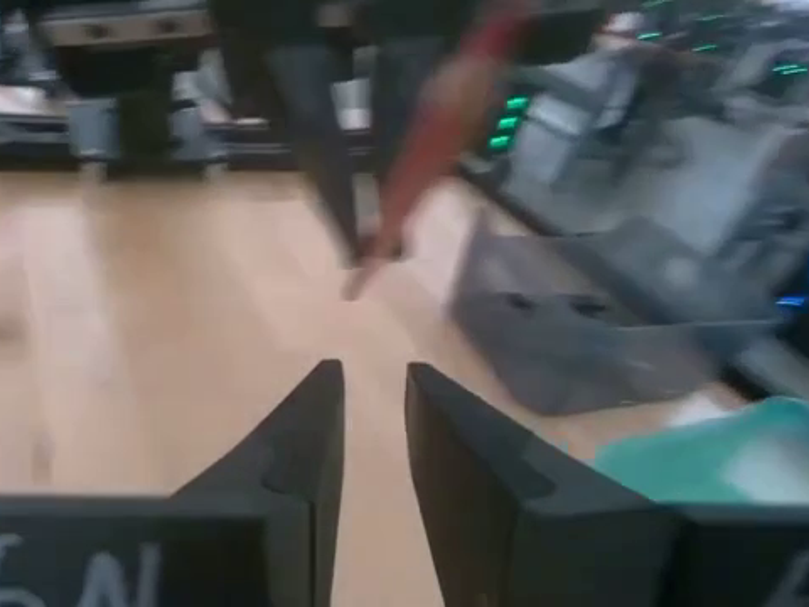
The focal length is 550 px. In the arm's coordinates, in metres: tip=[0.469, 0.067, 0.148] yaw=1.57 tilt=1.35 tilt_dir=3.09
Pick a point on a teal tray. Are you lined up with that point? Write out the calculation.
Teal tray: pixel (772, 454)
Spot straight below the gripper: below the picture
Error right in the picture ≈ 0.316 m
Error up in the picture ≈ 0.156 m
Picture right, in the arm's axes = (cos(yaw), sin(yaw)) = (cos(1.57), sin(1.57)) = (0.001, 1.000)
Picture up, in the arm's axes = (-sin(yaw), cos(yaw)) = (-1.000, 0.001)
Move = error right × picture right + error up × picture up = 0.316 × (0.001, 1.000) + 0.156 × (-1.000, 0.001) = (-0.156, 0.316) m
Goal = tip + move = (0.469, 0.067) + (-0.156, 0.316) = (0.313, 0.383) m
Length of the move = √((-0.156)² + 0.316²) = 0.352 m
Lined up (within 0.02 m)? 0.352 ≥ 0.02, so no
